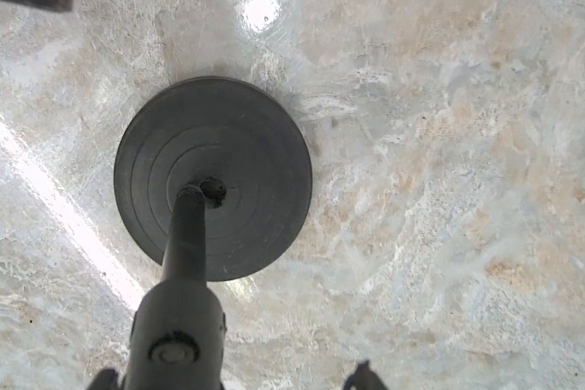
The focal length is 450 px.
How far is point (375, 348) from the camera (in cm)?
29.5
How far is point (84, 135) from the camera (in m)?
0.26
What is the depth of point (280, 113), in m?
0.25
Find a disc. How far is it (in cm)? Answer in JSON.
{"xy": [215, 137], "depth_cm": 25.1}
